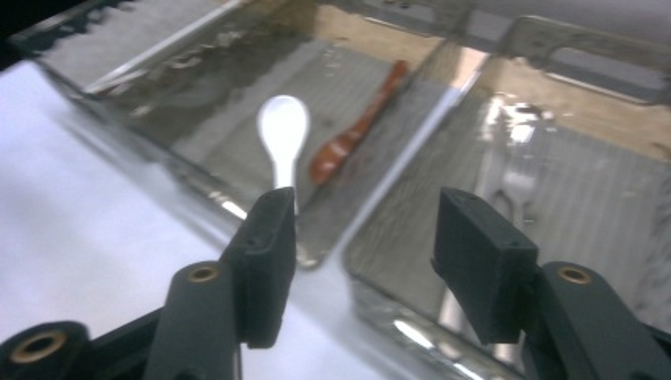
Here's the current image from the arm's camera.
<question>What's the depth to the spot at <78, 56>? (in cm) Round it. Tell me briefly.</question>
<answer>Looks like 36 centimeters.</answer>
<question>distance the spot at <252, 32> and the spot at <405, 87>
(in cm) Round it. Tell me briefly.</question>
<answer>18 centimeters or so.</answer>
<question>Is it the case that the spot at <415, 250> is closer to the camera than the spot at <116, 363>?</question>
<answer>No</answer>
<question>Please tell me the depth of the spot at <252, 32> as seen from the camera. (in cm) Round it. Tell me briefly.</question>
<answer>Roughly 33 centimeters.</answer>
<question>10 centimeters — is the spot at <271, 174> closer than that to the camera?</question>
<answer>No</answer>
